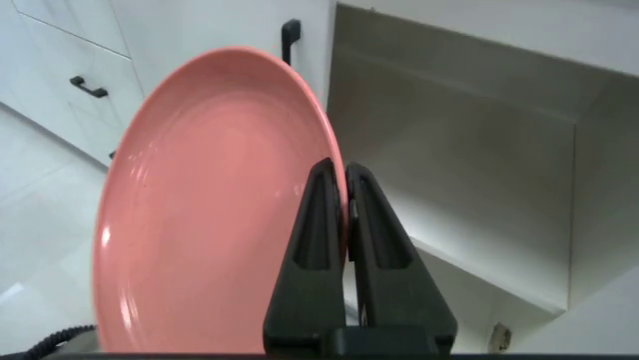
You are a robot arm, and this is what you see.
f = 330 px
### The plate at [209, 200] — depth?
A: 10.0 centimetres
B: 17.0 centimetres
C: 5.9 centimetres
D: 3.5 centimetres
B

### The point at [379, 158] — depth?
A: 60.0 centimetres
B: 126.5 centimetres
C: 266.7 centimetres
A

### The point at [504, 323] — depth?
A: 509.3 centimetres
B: 119.7 centimetres
C: 247.0 centimetres
D: 58.1 centimetres
D

### The point at [164, 64] — depth?
A: 52.6 centimetres
B: 91.0 centimetres
C: 17.6 centimetres
D: 30.4 centimetres
A

